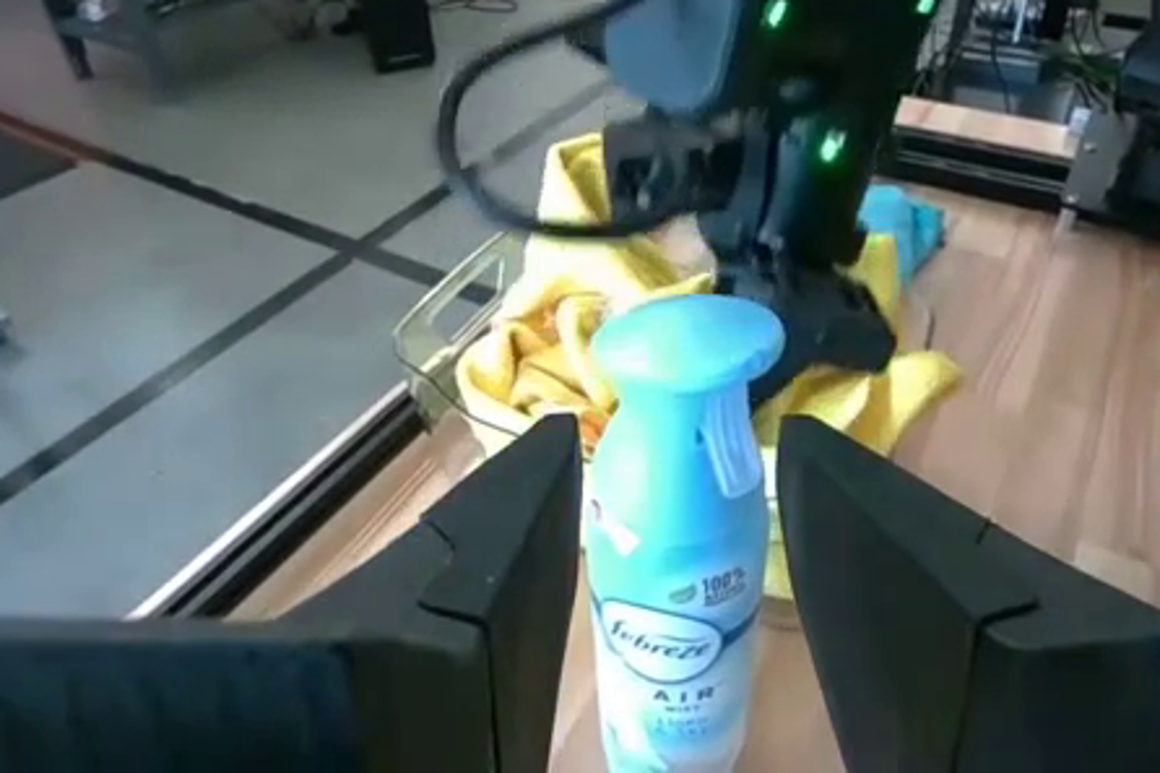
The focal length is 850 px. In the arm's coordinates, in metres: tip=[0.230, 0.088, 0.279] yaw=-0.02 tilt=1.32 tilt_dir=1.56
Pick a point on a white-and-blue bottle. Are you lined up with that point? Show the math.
White-and-blue bottle: at (677, 490)
Spot straight below the gripper: below the image
Offset right in the image ≈ 0.003 m
Offset up in the image ≈ 0.081 m
Image right, in the arm's axes = (cos(yaw), sin(yaw)) = (cos(-0.02), sin(-0.02)) = (1.000, -0.020)
Image up, in the arm's axes = (-sin(yaw), cos(yaw)) = (0.020, 1.000)
Move = offset right × image right + offset up × image up = 0.003 × (1.000, -0.020) + 0.081 × (0.020, 1.000) = (0.005, 0.081) m
Goal = tip + move = (0.230, 0.088) + (0.005, 0.081) = (0.235, 0.169) m
Distance to move = √(0.005² + 0.081²) = 0.081 m
Lined up (within 0.02 m)? 0.081 ≥ 0.02, so no
